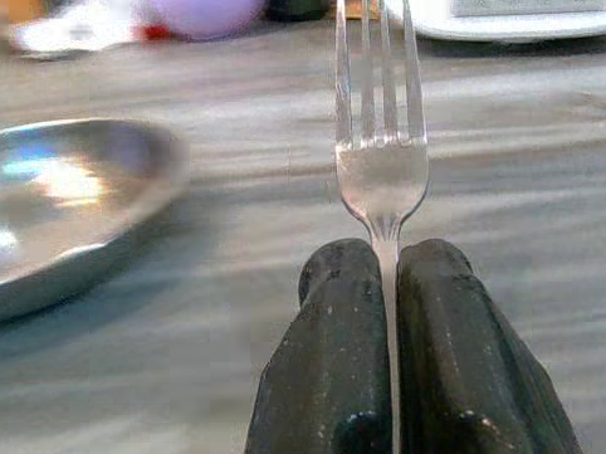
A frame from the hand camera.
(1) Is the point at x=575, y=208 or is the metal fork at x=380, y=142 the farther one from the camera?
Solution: the point at x=575, y=208
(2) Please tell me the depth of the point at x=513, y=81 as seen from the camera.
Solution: 0.378 m
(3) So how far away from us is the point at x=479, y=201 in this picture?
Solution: 0.240 m
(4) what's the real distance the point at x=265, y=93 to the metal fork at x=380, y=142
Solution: 0.291 m
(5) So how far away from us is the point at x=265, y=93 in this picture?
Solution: 0.405 m
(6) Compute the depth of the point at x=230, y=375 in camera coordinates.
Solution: 0.167 m
